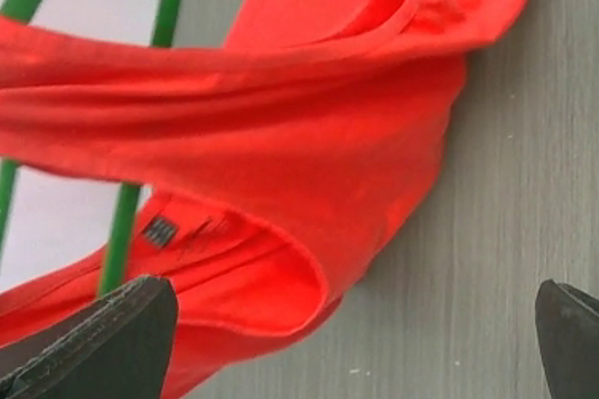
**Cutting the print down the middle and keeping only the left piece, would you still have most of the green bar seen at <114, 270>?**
Yes.

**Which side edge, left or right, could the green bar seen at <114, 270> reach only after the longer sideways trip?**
Right.

